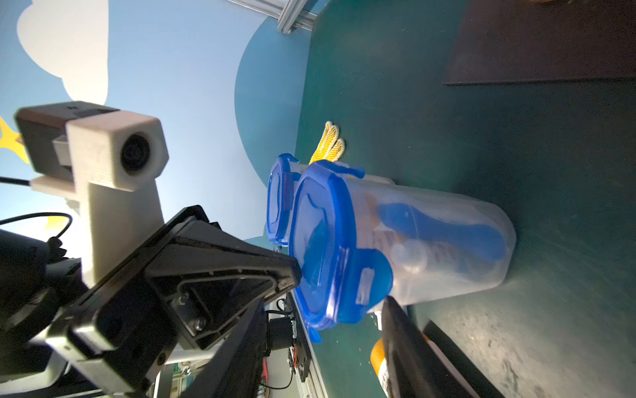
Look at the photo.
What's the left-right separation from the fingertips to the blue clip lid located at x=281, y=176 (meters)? The lateral shift required before the jaws line up with the blue clip lid located at x=281, y=176 is 0.037 m left.
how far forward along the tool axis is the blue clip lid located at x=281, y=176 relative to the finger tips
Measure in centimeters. The forward offset of the blue clip lid located at x=281, y=176 from the gripper's fingertips along the approach axis is 13.6 cm.
